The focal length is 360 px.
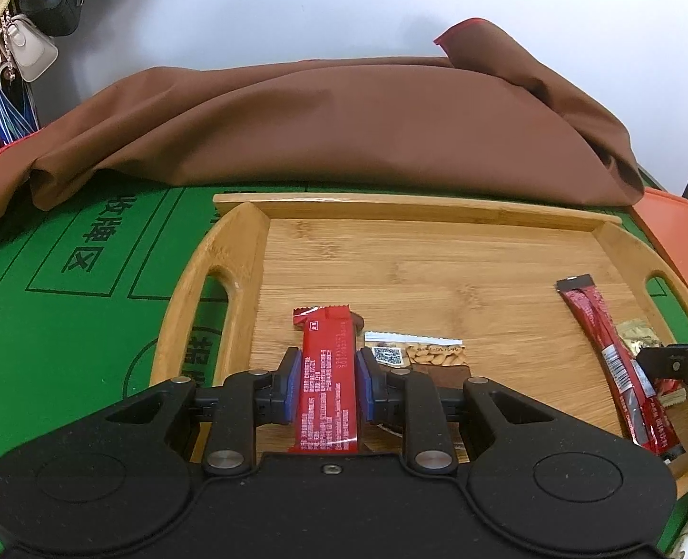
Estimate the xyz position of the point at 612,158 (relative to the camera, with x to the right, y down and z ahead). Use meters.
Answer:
(0.369, -0.161, 0.362)

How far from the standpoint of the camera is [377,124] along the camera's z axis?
0.30 m

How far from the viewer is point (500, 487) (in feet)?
0.17

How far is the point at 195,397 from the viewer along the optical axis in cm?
8.9

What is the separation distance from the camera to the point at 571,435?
60 mm

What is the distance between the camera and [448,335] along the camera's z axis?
19.4cm

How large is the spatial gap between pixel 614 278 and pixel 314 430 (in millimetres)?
272

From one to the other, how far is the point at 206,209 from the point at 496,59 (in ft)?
1.59

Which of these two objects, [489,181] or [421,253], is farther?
[489,181]

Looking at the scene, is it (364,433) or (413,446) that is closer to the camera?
(413,446)

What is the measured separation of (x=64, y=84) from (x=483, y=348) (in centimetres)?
111.6

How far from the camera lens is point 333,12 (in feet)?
2.01

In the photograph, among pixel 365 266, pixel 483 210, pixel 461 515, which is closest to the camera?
pixel 461 515

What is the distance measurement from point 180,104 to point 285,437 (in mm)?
281

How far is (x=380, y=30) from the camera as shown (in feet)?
2.11

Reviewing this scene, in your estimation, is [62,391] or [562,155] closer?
[62,391]

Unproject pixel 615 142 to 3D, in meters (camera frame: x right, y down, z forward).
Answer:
(0.387, -0.190, 0.365)

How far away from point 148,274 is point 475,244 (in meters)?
0.24

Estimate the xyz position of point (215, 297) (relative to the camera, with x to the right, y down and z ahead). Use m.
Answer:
(-0.080, 0.012, 0.212)

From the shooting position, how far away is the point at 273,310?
0.659 ft

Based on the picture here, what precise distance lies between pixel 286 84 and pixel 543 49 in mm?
768

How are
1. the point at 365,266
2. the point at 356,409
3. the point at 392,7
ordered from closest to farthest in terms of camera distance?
the point at 356,409, the point at 365,266, the point at 392,7

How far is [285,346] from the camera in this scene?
0.604 feet
